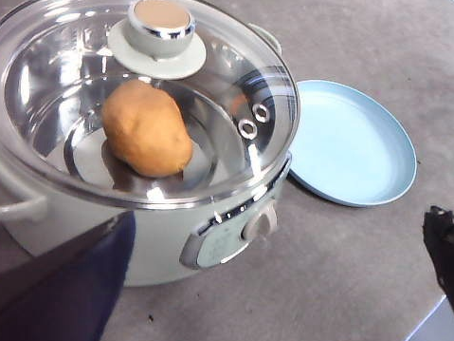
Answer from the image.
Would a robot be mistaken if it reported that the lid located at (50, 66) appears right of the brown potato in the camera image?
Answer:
yes
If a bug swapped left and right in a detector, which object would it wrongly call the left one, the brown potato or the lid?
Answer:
the brown potato
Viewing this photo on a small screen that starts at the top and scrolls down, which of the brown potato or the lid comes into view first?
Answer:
the lid
